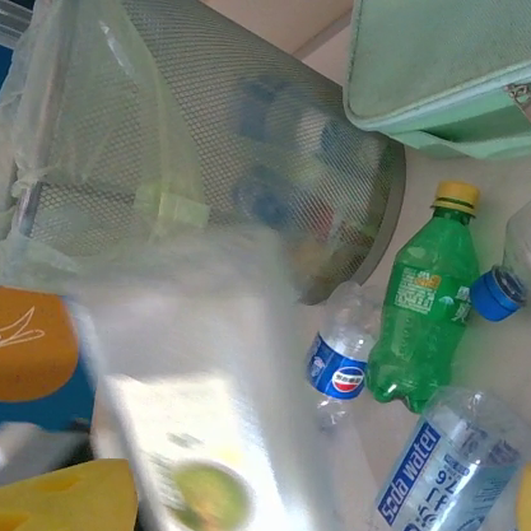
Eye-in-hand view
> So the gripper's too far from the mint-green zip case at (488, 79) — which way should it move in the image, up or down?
Up.
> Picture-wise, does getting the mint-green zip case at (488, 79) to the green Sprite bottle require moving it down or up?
Down.
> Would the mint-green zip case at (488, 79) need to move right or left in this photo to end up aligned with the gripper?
Left.
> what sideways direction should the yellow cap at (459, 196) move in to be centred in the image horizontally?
Left.
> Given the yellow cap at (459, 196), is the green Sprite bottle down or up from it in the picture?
Down.
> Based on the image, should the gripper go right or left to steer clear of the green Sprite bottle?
Left.
